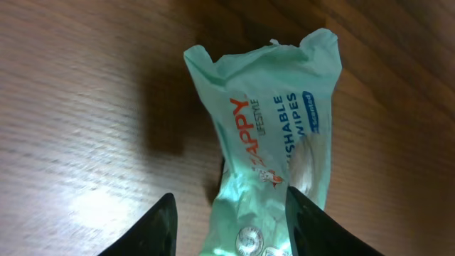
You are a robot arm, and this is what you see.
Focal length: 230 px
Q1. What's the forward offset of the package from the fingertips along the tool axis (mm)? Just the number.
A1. 32

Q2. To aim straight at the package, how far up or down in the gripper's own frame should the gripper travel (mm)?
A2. up 43

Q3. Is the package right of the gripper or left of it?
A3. right

